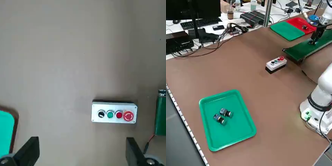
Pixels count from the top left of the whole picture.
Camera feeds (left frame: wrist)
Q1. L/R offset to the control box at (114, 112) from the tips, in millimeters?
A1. right 90 millimeters

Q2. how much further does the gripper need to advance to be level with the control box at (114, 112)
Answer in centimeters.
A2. 39.4 centimeters

